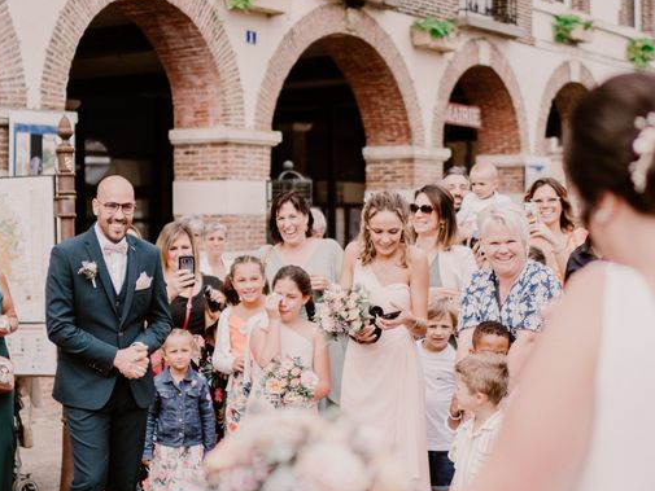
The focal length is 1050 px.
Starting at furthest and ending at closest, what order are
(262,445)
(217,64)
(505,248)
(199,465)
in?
(217,64) → (199,465) → (505,248) → (262,445)

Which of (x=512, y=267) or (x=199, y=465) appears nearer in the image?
(x=512, y=267)

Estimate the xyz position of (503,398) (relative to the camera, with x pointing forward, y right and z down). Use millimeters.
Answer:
(4652, 778, 676)

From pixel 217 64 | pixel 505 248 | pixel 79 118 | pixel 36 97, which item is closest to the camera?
pixel 505 248

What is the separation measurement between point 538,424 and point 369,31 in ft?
44.0

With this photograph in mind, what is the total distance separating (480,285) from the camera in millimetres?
5296

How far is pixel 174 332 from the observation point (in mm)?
6448

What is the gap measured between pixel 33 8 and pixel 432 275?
5.57 m

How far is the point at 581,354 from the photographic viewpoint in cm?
169

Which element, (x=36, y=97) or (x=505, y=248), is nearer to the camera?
(x=505, y=248)

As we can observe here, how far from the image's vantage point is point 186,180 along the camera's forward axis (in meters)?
12.7

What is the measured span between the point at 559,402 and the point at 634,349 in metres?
0.15

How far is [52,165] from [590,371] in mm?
9319

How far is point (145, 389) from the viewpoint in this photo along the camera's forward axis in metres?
5.57

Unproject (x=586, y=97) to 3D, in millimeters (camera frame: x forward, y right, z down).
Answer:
(1894, 464, -265)

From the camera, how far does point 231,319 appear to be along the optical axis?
6.68m

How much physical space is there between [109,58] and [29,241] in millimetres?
9859

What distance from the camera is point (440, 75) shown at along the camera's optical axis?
16256 millimetres

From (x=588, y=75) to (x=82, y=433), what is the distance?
55.7ft

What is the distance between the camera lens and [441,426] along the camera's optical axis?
611cm

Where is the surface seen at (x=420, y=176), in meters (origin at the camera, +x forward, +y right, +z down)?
(15.91, 1.41, -1.04)

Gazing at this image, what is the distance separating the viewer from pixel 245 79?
12.7 meters

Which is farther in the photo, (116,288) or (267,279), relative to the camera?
(267,279)
